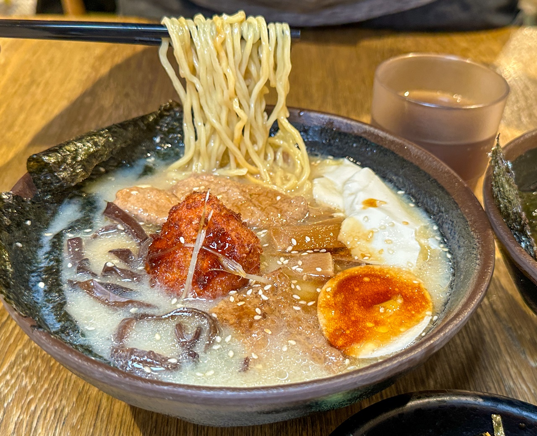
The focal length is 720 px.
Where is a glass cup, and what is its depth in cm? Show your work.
Position in the image: (442, 107)
Endpoints: (376, 69), (493, 138)
Size in pixels = sqrt((493 - 376)**2 + (138 - 69)**2) = 136 px
Physical size ~ 8.2 cm
Depth = focal length * physical size / size in pixels = 720 * 8.2 / 136 = 43.4 cm
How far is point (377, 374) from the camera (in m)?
0.27
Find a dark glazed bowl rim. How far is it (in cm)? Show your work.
Position in the image: (326, 382)
Endpoints: (89, 379), (487, 224)
Size in pixels = sqrt((487 - 89)**2 + (379 - 224)**2) = 427 px
Physical size ~ 16.3 cm
Depth = focal length * physical size / size in pixels = 720 * 16.3 / 427 = 27.5 cm
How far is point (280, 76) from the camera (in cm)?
40.0
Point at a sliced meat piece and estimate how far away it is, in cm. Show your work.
Position in the image: (248, 200)
Endpoints: (178, 182), (305, 215)
Size in pixels = sqrt((305 - 178)**2 + (215 - 182)**2) = 131 px
Physical size ~ 6.9 cm
Depth = focal length * physical size / size in pixels = 720 * 6.9 / 131 = 37.9 cm
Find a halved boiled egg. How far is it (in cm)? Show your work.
Position in the image: (374, 310)
Endpoints: (318, 316), (431, 303)
Size in pixels = sqrt((431 - 318)**2 + (316 - 303)**2) = 114 px
Physical size ~ 5.0 cm
Depth = focal length * physical size / size in pixels = 720 * 5.0 / 114 = 31.6 cm
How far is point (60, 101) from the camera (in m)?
0.51
